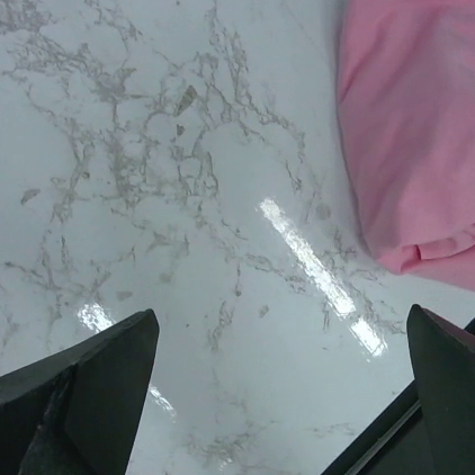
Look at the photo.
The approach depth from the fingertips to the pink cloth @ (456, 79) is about 22.3 cm.
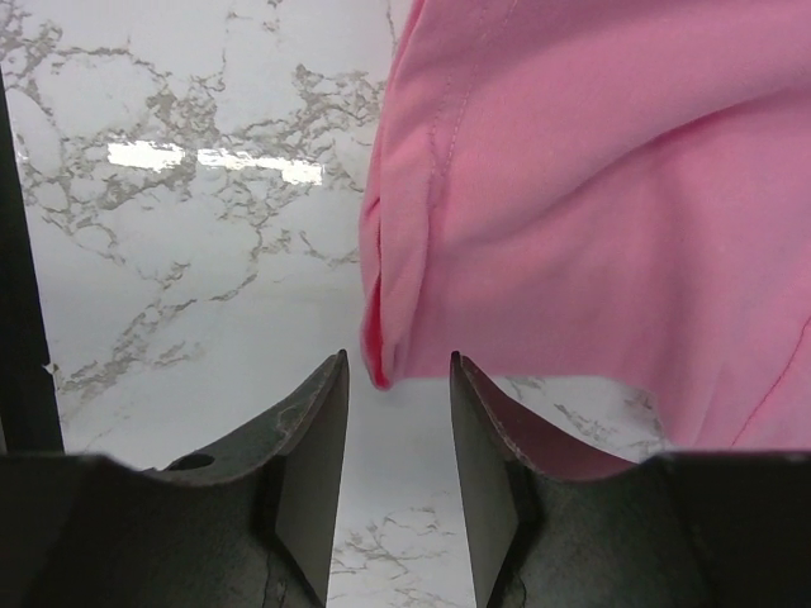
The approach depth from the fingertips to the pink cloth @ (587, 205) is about 3.5 cm.
